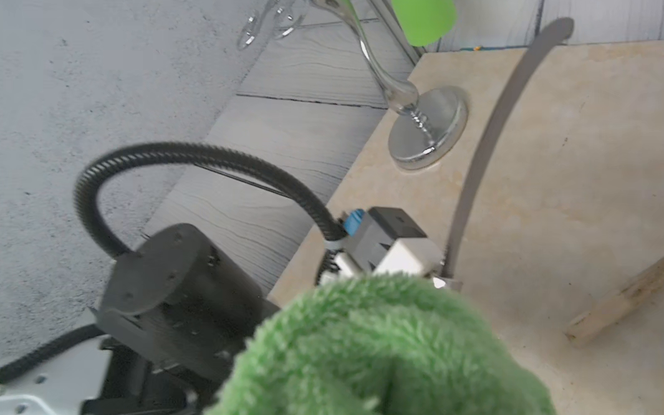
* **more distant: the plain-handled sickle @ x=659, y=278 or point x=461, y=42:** point x=461, y=42
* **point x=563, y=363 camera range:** 36.0 centimeters
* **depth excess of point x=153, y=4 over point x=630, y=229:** 28.8 centimeters
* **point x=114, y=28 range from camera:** 64.9 centimeters
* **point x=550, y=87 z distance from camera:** 55.2 centimeters
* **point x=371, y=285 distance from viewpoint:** 6.8 centimeters
